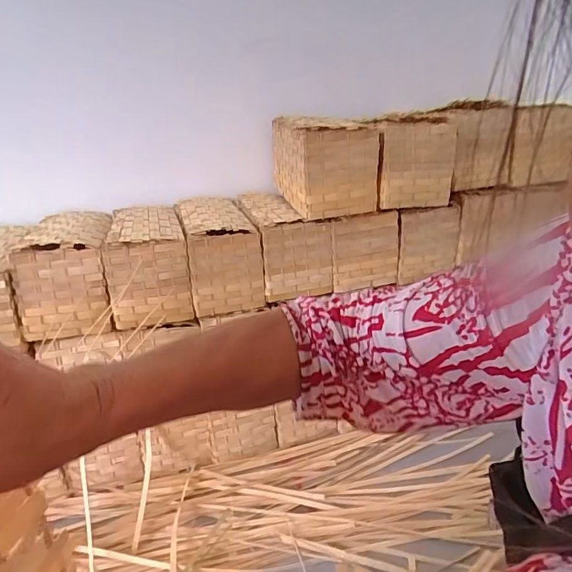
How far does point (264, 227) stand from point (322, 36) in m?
0.541

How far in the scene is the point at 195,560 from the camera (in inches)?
36.82

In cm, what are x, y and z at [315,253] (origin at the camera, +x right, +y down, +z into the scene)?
(7.6, -8.3, 111.5)

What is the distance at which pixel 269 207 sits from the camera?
4.046ft

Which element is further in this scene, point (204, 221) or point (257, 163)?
point (257, 163)

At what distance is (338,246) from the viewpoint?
3.690 ft

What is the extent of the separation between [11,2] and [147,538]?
110.0 centimetres

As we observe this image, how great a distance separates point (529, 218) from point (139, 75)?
3.481ft

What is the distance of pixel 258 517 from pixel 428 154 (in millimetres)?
949

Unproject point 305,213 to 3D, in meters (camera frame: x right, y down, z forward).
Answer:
(0.048, -0.175, 1.052)

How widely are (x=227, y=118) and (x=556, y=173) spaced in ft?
3.023

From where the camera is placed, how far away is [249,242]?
1.054m

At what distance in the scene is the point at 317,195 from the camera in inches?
40.35

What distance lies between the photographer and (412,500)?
41.47 inches

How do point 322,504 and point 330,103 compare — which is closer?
point 322,504

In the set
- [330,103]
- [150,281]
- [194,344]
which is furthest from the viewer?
[330,103]

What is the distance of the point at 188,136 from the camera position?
1.291 m

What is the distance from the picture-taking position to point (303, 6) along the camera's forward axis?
3.125 ft

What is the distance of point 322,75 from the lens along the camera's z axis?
51.22 inches

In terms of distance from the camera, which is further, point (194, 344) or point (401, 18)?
point (401, 18)

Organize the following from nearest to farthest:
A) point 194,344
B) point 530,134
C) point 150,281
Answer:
1. point 194,344
2. point 150,281
3. point 530,134

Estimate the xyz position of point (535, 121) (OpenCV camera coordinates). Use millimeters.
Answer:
(638, -421, 1112)

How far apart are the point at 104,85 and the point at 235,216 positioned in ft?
1.425
